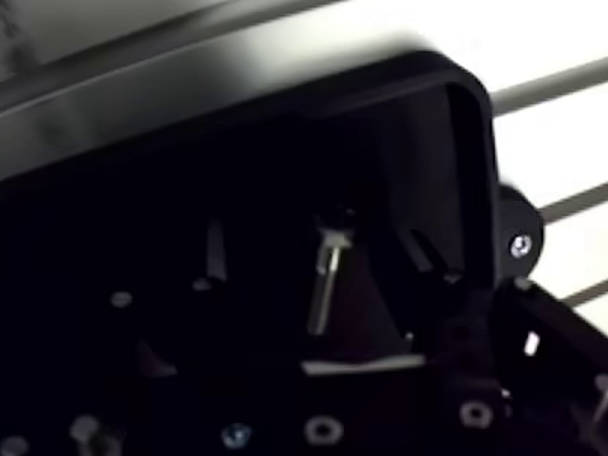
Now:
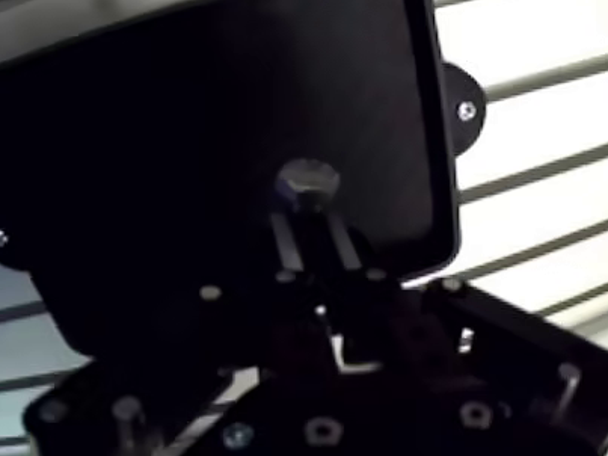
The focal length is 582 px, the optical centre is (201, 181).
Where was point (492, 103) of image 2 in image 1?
[550, 224]
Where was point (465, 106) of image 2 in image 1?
[520, 240]
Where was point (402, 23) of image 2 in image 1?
[449, 146]
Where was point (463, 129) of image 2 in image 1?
[517, 267]
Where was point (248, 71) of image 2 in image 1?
[245, 218]
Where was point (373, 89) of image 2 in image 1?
[408, 231]
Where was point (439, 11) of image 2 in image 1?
[496, 123]
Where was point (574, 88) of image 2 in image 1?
out of view
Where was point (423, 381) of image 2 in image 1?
on the gripper
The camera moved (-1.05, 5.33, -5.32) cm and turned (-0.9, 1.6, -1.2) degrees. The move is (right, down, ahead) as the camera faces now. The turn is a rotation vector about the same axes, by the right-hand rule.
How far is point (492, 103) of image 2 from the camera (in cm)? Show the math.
Same point in image 1: (550, 224)
Lens distortion: too large to triangulate
Depth ≈ 24.5 cm
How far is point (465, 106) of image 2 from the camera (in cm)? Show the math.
Same point in image 1: (520, 240)
Lens distortion: too large to triangulate
Depth ≈ 23.4 cm
